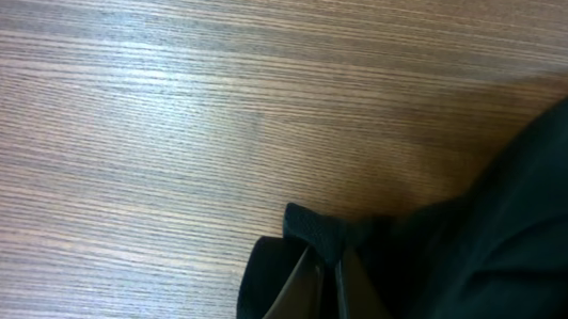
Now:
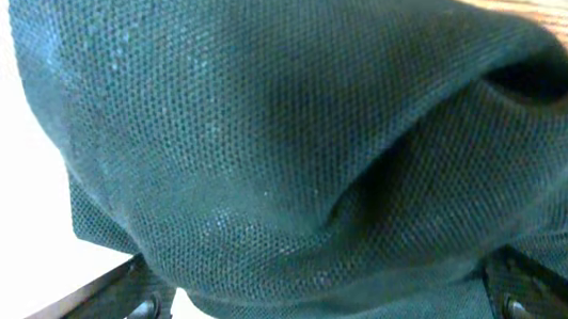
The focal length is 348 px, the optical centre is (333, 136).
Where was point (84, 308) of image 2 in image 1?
on the gripper
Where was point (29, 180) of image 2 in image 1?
[218, 279]
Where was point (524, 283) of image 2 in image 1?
on the gripper
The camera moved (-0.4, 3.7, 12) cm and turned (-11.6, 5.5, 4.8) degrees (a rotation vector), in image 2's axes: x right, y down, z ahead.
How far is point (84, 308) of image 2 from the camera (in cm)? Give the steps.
Same point in image 1: it moves with the camera, so can't triangulate
Depth ~ 6.1 cm
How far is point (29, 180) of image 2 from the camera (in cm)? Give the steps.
Same point in image 1: (218, 279)
Lens distortion: small
Without the rotation = (218, 279) rotated by (11.6, -5.5, -4.8) degrees = (198, 215)
Disparity in x = 198 - 29 = 169 px
Pixels from centre = 198 - 333 = -135 px
Depth = (focal length * move right - pixels from centre * move ahead) / disparity = (348 * (-0.4) - (-135) * 12) / 169 = (-139.2 - (-1620)) / 169 = 1480.8 / 169 = 8.8 cm
